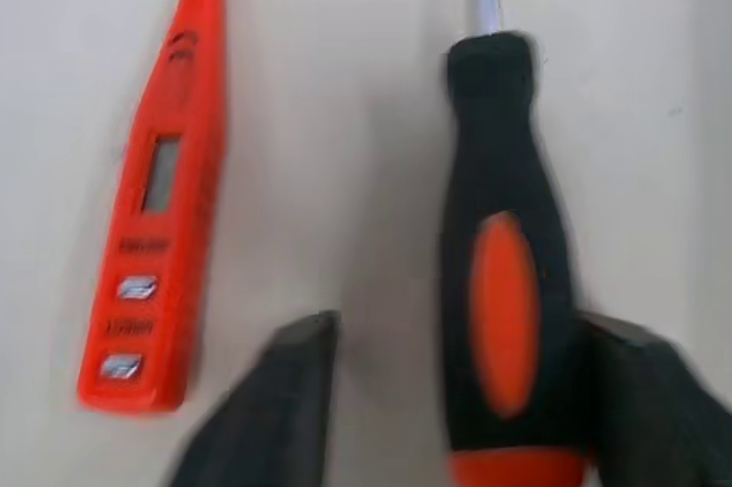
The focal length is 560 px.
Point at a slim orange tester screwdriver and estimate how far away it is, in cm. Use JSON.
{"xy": [153, 218], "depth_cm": 10.7}
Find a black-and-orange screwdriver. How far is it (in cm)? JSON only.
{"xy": [505, 330], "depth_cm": 8.5}
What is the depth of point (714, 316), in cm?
10.1
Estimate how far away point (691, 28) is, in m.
0.115
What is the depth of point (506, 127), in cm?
10.1
